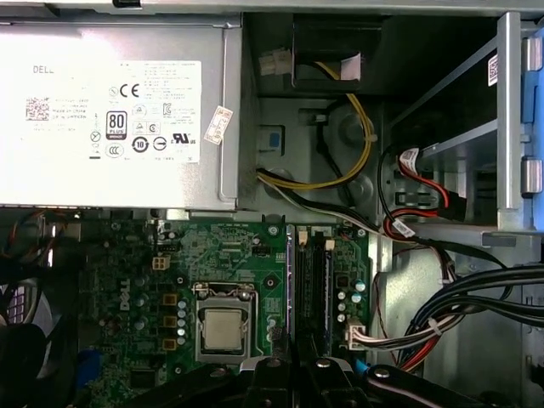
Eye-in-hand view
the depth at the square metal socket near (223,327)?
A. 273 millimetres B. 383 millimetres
A. 273 millimetres
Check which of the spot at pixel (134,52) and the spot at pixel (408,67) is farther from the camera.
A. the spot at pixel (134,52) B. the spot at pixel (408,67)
B. the spot at pixel (408,67)
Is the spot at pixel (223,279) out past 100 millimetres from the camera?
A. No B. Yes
B. Yes
